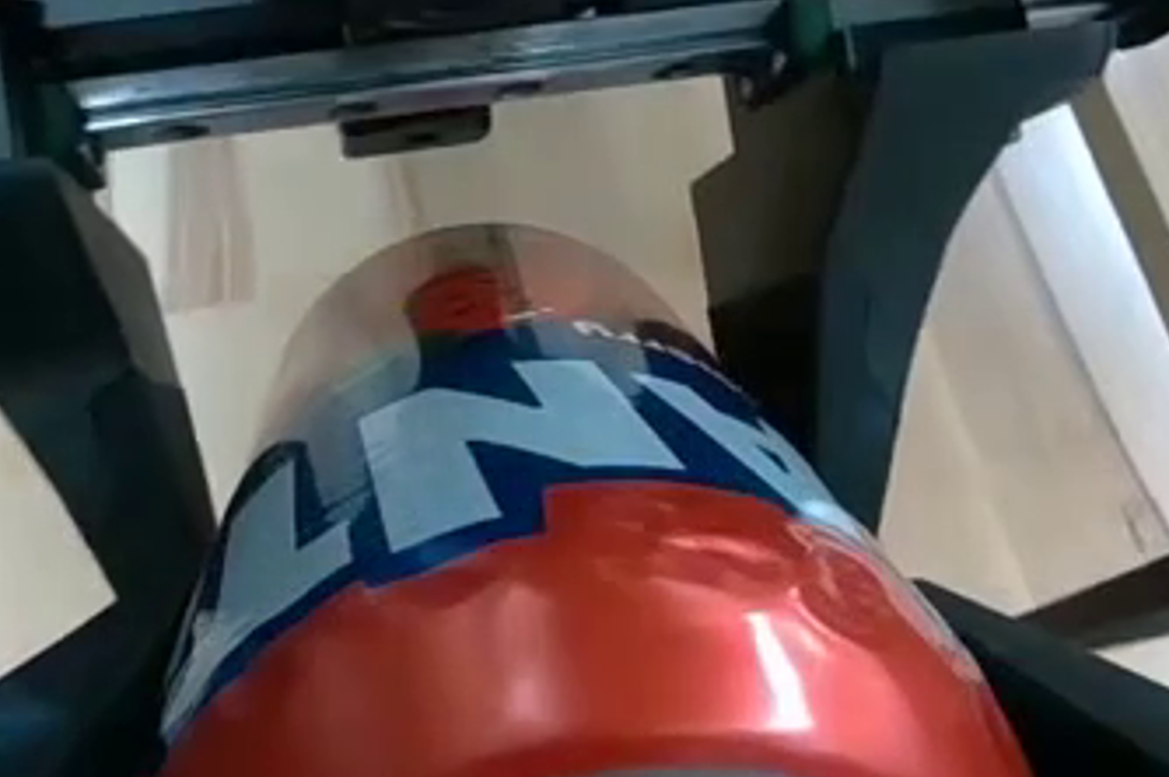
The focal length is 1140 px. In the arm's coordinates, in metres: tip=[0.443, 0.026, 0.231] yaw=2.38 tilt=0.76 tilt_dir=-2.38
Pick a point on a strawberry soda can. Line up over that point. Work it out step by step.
Strawberry soda can: at (561, 740)
Where the gripper would land: (579, 637)
Gap right in the image ≈ -0.009 m
Gap up in the image ≈ -0.017 m
Image right, in the arm's axes = (cos(yaw), sin(yaw)) = (cos(2.38), sin(2.38)) = (-0.724, 0.690)
Image up, in the arm's axes = (-sin(yaw), cos(yaw)) = (-0.690, -0.724)
Move = gap right × image right + gap up × image up = -0.009 × (-0.724, 0.690) + (-0.017) × (-0.690, -0.724) = (0.018, 0.006) m
Goal = tip + move = (0.443, 0.026) + (0.018, 0.006) = (0.461, 0.032) m
Length of the move = √(0.018² + 0.006²) = 0.019 m
Lined up before the move (within 0.02 m)? 0.019 < 0.02, so yes
